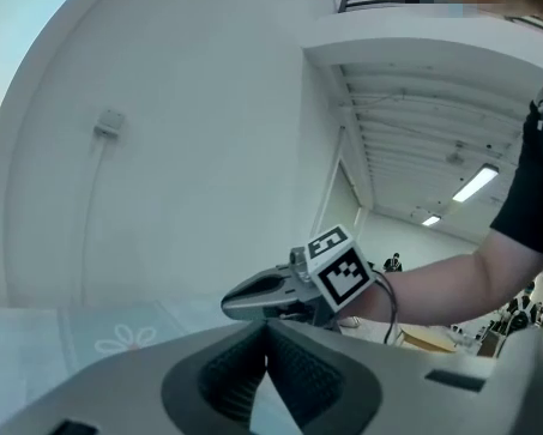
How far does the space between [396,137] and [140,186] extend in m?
2.687

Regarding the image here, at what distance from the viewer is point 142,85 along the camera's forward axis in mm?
485

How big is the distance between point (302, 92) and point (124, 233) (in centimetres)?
146.3

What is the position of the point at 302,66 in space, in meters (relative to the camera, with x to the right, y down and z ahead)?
(0.242, -1.161, 1.175)

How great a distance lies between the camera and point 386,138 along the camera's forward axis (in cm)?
212.0

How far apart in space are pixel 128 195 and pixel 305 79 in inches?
56.71

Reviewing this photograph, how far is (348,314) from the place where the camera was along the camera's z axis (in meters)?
0.228

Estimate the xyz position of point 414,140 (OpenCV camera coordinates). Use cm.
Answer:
(178.5, -99.5, 187.9)

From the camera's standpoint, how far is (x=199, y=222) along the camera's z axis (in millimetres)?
827

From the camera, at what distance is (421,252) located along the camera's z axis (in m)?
4.079

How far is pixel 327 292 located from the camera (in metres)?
0.182

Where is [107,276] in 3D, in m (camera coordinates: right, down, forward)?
(-0.617, 0.209, 0.513)

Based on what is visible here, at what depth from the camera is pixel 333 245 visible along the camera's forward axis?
0.198m

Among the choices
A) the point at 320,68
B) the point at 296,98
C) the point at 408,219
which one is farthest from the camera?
the point at 408,219

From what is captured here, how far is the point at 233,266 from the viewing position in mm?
1079

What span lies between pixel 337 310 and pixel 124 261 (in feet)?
2.461

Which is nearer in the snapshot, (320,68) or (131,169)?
(131,169)

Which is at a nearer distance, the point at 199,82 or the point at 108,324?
the point at 108,324

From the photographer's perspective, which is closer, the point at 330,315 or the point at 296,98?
the point at 330,315

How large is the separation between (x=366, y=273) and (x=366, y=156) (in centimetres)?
311.1

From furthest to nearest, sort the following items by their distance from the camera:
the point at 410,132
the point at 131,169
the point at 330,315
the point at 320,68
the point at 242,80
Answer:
the point at 410,132 → the point at 320,68 → the point at 242,80 → the point at 131,169 → the point at 330,315

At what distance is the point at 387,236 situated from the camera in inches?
177.85

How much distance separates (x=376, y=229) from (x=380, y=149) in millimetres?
2940
